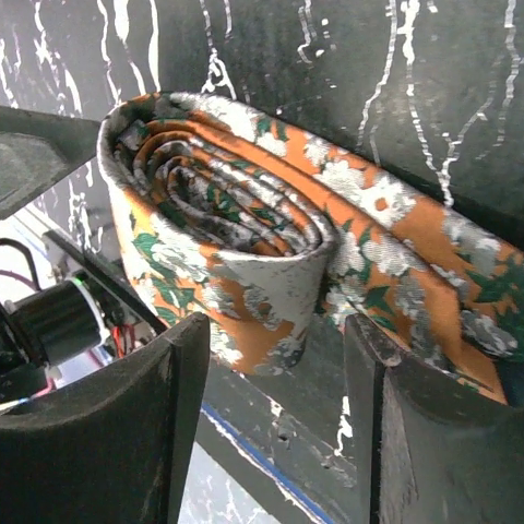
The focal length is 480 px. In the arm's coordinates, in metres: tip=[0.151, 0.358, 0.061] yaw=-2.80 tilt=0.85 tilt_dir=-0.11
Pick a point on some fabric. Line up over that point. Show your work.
Fabric: pixel (276, 235)
Where the gripper would land: (296, 309)
Gap right in the image ≈ -0.025 m
Gap up in the image ≈ 0.012 m
Image right, in the arm's axes = (cos(yaw), sin(yaw)) = (cos(-2.80), sin(-2.80)) = (-0.942, -0.335)
Image up, in the arm's axes = (-sin(yaw), cos(yaw)) = (0.335, -0.942)
Move = gap right × image right + gap up × image up = -0.025 × (-0.942, -0.335) + 0.012 × (0.335, -0.942) = (0.028, -0.003) m
New position = tip + move = (0.151, 0.358) + (0.028, -0.003) = (0.179, 0.355) m
Length of the move = √(0.028² + (-0.003)²) = 0.028 m
Lined up before moving (within 0.02 m)? 0.028 ≥ 0.02, so no
